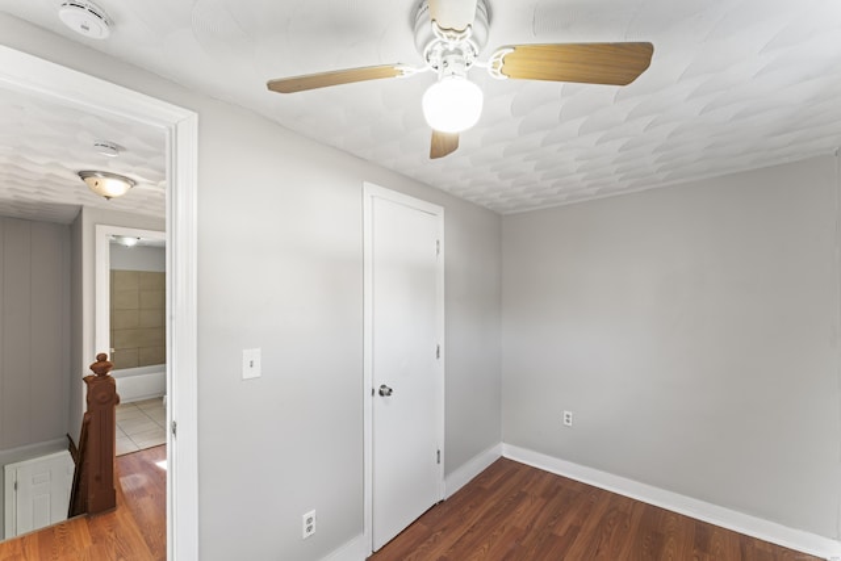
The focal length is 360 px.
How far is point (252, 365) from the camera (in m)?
1.56
